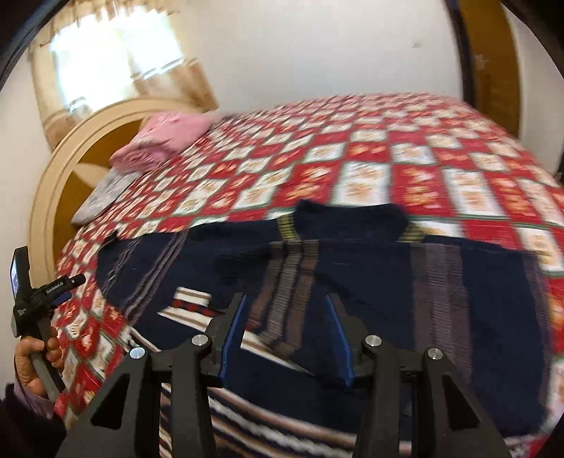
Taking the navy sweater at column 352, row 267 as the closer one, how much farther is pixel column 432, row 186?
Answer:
3.2 in
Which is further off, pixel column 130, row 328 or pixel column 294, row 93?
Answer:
pixel column 294, row 93
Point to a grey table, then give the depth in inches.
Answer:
This photo doesn't show any grey table.
